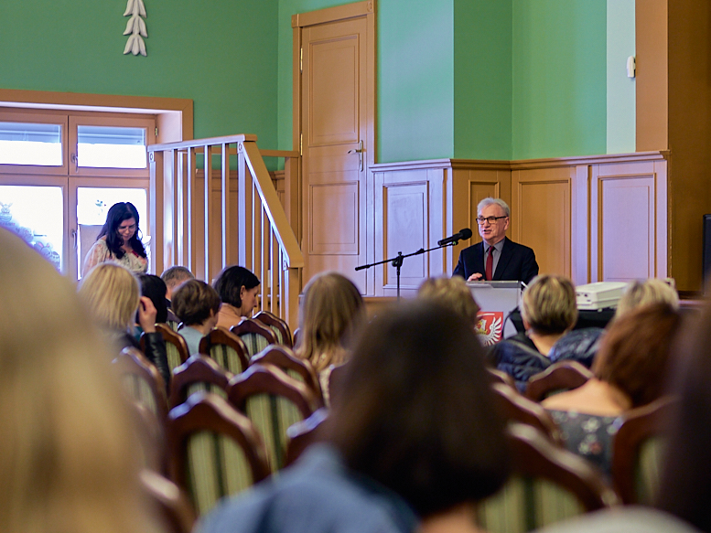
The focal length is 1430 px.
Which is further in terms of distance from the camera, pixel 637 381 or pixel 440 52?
pixel 440 52

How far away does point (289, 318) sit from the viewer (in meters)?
9.39

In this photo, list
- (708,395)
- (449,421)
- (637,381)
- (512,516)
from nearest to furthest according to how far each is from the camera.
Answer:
(708,395), (449,421), (512,516), (637,381)

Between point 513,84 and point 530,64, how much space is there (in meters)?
0.19

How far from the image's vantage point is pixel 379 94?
33.3 feet

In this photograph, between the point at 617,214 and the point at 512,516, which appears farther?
the point at 617,214

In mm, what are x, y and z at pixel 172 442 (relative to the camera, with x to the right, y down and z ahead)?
(-364, 355, 2947)

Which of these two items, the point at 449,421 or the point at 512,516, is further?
the point at 512,516

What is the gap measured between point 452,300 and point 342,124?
6.81 meters

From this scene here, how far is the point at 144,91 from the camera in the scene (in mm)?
11076

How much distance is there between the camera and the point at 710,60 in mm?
8606

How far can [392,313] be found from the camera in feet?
5.40

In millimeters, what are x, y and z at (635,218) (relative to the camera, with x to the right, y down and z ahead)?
(1704, -289, 8588)

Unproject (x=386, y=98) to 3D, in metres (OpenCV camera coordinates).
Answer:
(0.22, -1.18, 10.07)

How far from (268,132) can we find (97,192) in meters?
1.39

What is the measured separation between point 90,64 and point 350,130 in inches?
79.9

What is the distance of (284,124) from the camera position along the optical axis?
448 inches

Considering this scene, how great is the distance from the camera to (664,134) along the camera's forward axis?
8411 mm

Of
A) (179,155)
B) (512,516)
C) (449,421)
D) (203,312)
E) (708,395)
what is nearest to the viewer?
(708,395)

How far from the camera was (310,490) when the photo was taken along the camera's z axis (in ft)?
4.63

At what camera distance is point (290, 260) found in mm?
9051

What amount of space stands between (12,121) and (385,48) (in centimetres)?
292

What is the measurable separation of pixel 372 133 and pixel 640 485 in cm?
784
